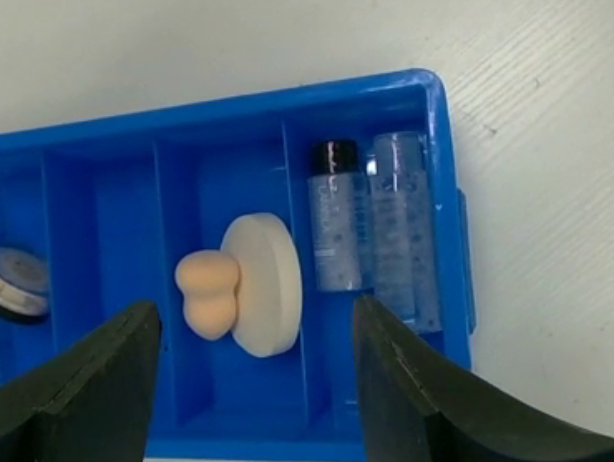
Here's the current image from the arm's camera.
[request] From the camera's point of view, is the tray at (98,238) or the spot at (342,172) farther away? Answer in a sentence.
[reply] Comparing how far the spot at (342,172) and the tray at (98,238) are from the camera, the farther is the tray at (98,238).
[request] Let me know whether the spot at (239,334) is farther from the camera than 80 centimetres. Yes or no?
[reply] no
[request] Quick one: depth of the spot at (387,429)? Round it. Answer in a sentence.
[reply] From the viewpoint of this photo, the spot at (387,429) is 10 centimetres away.
